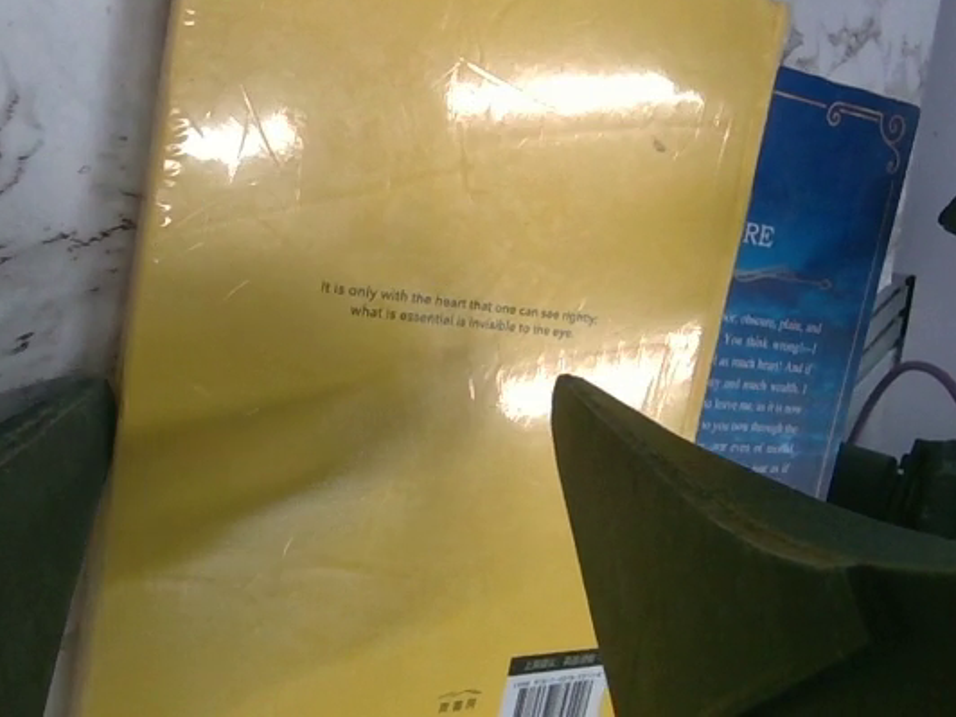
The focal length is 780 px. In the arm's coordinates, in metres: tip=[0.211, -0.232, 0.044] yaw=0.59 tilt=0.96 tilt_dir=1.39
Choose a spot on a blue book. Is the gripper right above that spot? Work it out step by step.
Blue book: at (838, 137)
Spot straight below the gripper: (305, 384)
Offset right in the image ≈ 0.166 m
Offset up in the image ≈ 0.044 m
Image right, in the arm's axes = (cos(yaw), sin(yaw)) = (cos(0.59), sin(0.59)) = (0.831, 0.556)
Image up, in the arm's axes = (-sin(yaw), cos(yaw)) = (-0.556, 0.831)
Move = offset right × image right + offset up × image up = 0.166 × (0.831, 0.556) + 0.044 × (-0.556, 0.831) = (0.113, 0.129) m
Target = tip + move = (0.211, -0.232) + (0.113, 0.129) = (0.324, -0.103) m
Distance to move = √(0.113² + 0.129²) = 0.171 m
Lined up (within 0.02 m)? 0.171 ≥ 0.02, so no
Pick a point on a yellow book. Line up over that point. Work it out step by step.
Yellow book: at (468, 79)
Spot straight below the gripper: (305, 384)
Offset right in the image ≈ 0.037 m
Offset up in the image ≈ 0.058 m
Image right, in the arm's axes = (cos(yaw), sin(yaw)) = (cos(0.59), sin(0.59)) = (0.831, 0.556)
Image up, in the arm's axes = (-sin(yaw), cos(yaw)) = (-0.556, 0.831)
Move = offset right × image right + offset up × image up = 0.037 × (0.831, 0.556) + 0.058 × (-0.556, 0.831) = (-0.002, 0.069) m
Target = tip + move = (0.211, -0.232) + (-0.002, 0.069) = (0.209, -0.163) m
Distance to move = √((-0.002)² + 0.069²) = 0.069 m
Lined up before moving (within 0.02 m)? 0.069 ≥ 0.02, so no
